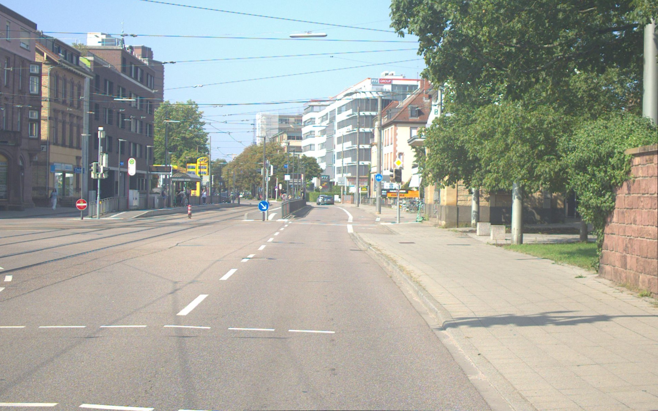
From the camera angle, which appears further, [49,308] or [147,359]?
[49,308]

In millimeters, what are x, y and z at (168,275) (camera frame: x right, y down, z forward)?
(-2855, 1324, 21164)

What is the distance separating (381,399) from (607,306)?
7.10 metres

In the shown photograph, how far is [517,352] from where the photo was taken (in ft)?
38.1

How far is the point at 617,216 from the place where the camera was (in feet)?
60.3

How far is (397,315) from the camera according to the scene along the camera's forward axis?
15065mm

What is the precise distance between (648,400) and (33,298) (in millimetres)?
10289

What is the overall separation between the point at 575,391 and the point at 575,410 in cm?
87

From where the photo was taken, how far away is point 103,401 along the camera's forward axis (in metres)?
8.37

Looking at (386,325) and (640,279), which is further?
(640,279)

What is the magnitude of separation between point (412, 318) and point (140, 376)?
5811mm

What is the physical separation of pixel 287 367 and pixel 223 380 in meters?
1.00

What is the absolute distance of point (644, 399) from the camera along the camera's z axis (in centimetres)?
863

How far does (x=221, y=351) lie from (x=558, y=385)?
3.23m

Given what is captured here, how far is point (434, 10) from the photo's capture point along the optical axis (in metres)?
23.6

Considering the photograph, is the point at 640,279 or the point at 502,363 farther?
the point at 640,279

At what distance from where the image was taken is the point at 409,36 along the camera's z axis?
25.9 m

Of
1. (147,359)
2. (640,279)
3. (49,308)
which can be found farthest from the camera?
(640,279)

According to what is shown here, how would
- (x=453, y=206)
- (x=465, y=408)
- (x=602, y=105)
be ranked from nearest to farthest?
(x=465, y=408) < (x=602, y=105) < (x=453, y=206)

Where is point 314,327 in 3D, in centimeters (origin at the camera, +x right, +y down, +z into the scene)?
(-14, 142, 1333)

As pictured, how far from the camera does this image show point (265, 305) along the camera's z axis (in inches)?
626

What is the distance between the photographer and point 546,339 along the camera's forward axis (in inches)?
489

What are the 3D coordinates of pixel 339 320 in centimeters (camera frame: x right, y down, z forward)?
(15, 142, 1409)
